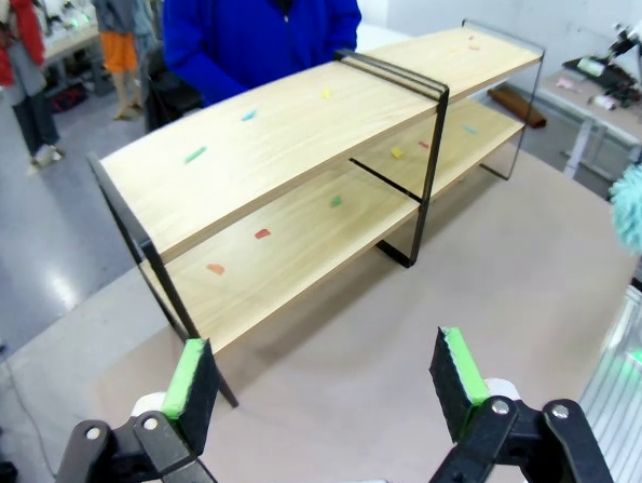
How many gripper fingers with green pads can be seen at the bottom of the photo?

Two

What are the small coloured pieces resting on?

They are on the light wooden shelves.

How far back from the lens is the shelves at pixel (282,143)?

It's about 0.41m away.

Please report the distance between the lens and the surface at (538,12).

2.50m or so.

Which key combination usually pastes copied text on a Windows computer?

Ctrl+V

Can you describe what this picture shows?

A robot gripper faces black-framed wooden shelves dotted with small coloured pieces on a table, with people standing in the room behind.

